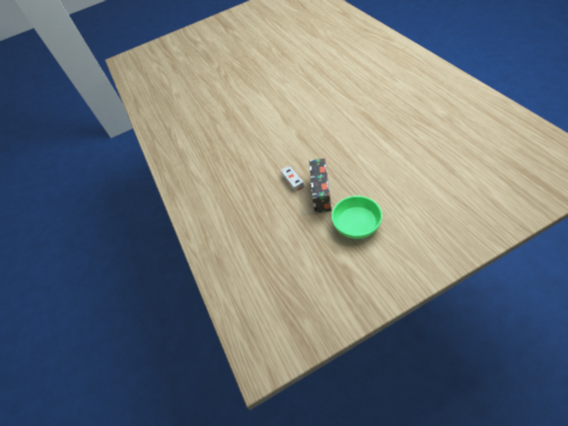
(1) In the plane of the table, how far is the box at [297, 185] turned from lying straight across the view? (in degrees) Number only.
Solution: 61
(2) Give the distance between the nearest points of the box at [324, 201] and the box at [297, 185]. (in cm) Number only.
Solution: 2.3
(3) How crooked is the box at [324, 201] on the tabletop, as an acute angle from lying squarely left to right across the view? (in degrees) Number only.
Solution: 89
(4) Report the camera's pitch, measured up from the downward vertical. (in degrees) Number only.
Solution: 38
